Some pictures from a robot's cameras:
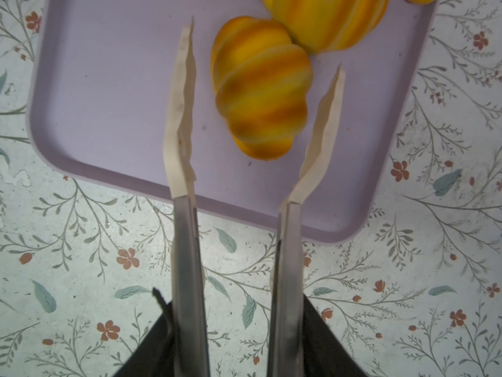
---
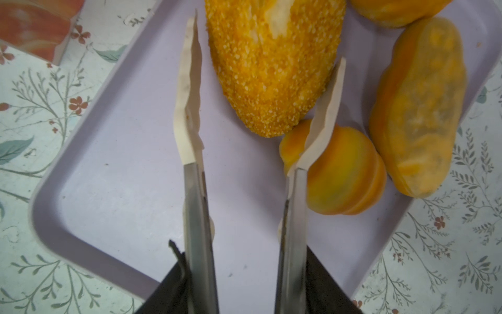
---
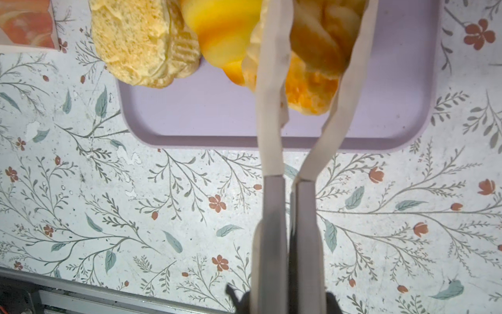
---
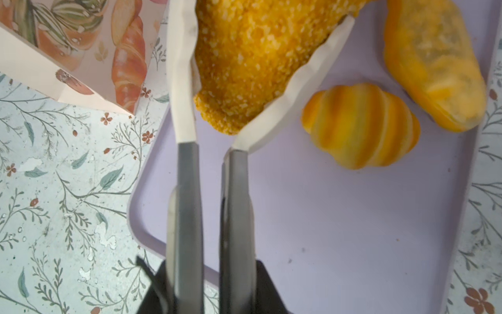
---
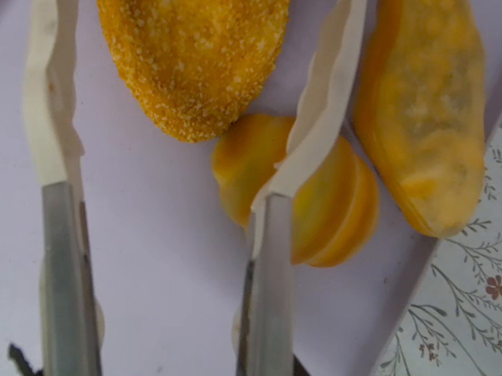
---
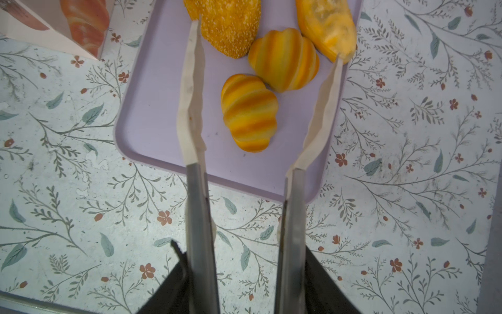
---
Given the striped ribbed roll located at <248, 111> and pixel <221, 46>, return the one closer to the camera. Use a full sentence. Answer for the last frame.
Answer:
Depth-wise, of the striped ribbed roll located at <248, 111> and pixel <221, 46>, the nearer is the striped ribbed roll located at <248, 111>.
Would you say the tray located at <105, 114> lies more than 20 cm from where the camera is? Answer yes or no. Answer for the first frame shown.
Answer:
no
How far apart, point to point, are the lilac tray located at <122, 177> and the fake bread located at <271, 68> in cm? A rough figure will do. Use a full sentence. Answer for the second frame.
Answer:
The real-world distance between the lilac tray located at <122, 177> and the fake bread located at <271, 68> is approximately 14 cm.
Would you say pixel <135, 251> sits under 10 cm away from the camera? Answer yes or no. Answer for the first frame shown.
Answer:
no
